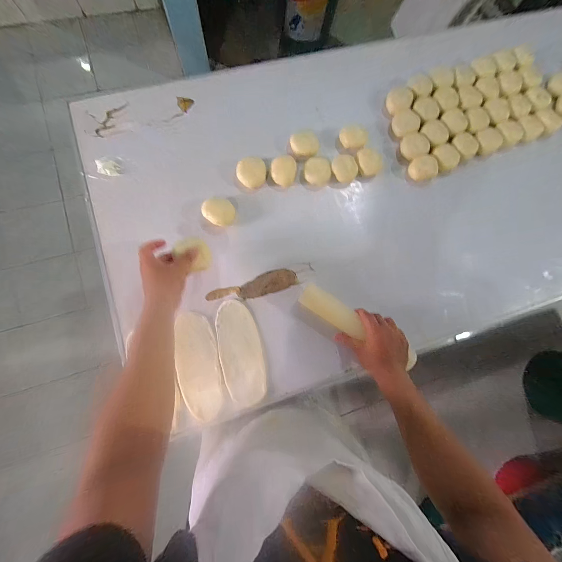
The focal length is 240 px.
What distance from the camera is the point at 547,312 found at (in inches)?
56.39

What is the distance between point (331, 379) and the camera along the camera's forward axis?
48.7 centimetres

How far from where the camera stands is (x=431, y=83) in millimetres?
631

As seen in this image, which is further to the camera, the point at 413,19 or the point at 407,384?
the point at 413,19

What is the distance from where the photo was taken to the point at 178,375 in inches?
19.10

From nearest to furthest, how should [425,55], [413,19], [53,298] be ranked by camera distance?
[425,55] < [413,19] < [53,298]

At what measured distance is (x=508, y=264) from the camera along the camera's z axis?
58.4cm

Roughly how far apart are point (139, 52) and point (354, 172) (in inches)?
77.28

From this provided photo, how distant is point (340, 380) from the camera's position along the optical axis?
18.97 inches

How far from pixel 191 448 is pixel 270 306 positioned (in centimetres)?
32.2

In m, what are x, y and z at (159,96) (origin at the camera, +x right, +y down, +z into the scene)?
(-0.294, -0.446, 0.584)

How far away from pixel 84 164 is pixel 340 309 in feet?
2.149

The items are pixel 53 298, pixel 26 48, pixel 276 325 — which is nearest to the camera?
pixel 276 325

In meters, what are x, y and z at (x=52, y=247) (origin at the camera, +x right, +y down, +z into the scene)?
(-1.229, -0.178, 1.299)

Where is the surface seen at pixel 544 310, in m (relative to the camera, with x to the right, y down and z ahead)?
(1.568, 0.173, 1.437)

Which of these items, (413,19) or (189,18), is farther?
(189,18)

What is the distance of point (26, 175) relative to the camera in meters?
1.332

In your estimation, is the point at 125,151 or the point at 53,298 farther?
the point at 53,298

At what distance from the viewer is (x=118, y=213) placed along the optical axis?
0.525 m

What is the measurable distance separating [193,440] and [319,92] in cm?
87.8

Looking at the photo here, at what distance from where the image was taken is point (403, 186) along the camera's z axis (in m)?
0.608

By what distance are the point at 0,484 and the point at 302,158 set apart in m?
2.123

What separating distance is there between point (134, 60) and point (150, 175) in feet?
5.788
